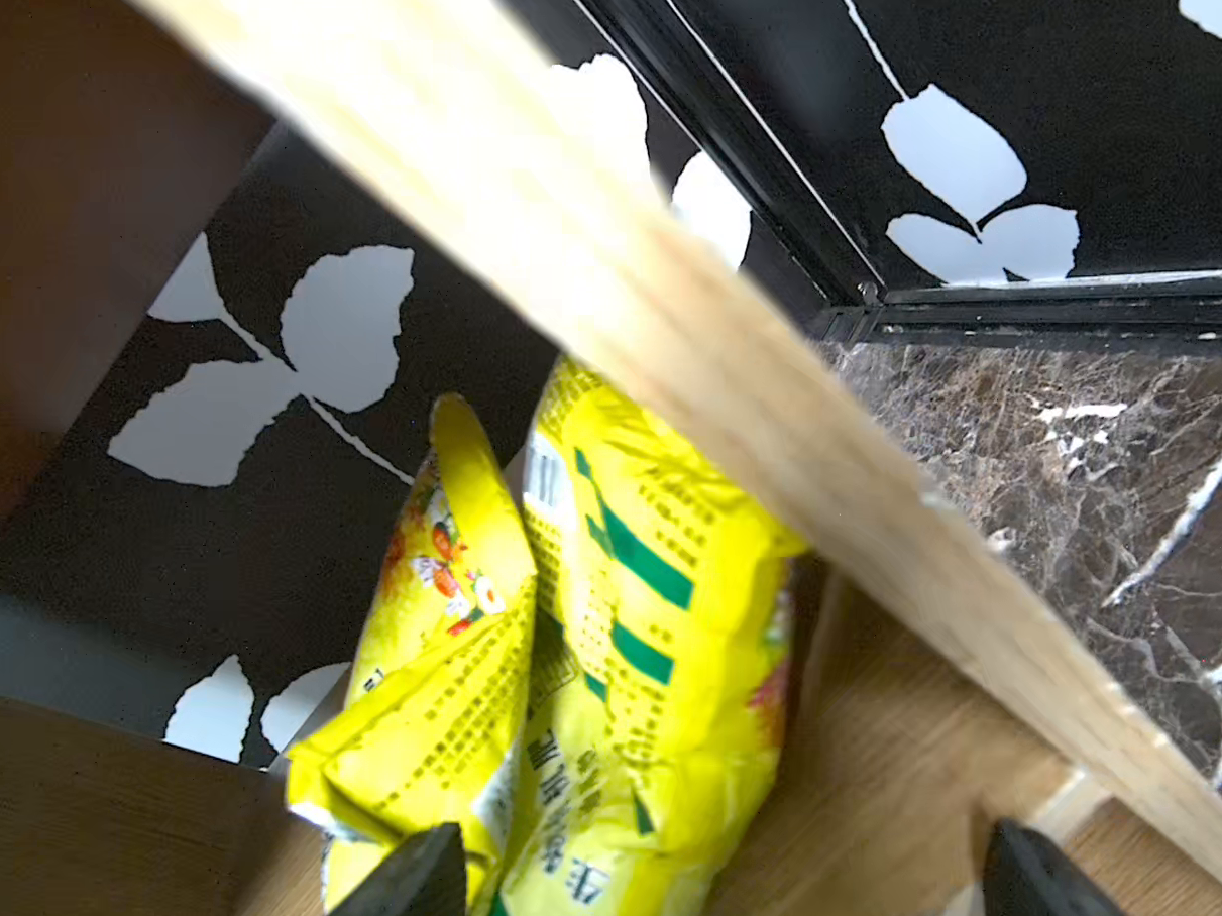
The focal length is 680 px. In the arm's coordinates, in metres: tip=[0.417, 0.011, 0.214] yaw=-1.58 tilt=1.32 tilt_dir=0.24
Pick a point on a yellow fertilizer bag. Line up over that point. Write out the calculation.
Yellow fertilizer bag: at (653, 735)
Where the gripper would land: (846, 900)
Error right in the picture ≈ -0.009 m
Error up in the picture ≈ 0.017 m
Picture right, in the arm's axes = (cos(yaw), sin(yaw)) = (cos(-1.58), sin(-1.58)) = (-0.009, -1.000)
Picture up, in the arm's axes = (-sin(yaw), cos(yaw)) = (1.000, -0.009)
Move = error right × picture right + error up × picture up = -0.009 × (-0.009, -1.000) + 0.017 × (1.000, -0.009) = (0.017, 0.009) m
New position = tip + move = (0.417, 0.011) + (0.017, 0.009) = (0.434, 0.020) m
Distance to move = √(0.017² + 0.009²) = 0.019 m
Lined up before moving (within 0.02 m)? 0.019 < 0.02, so yes
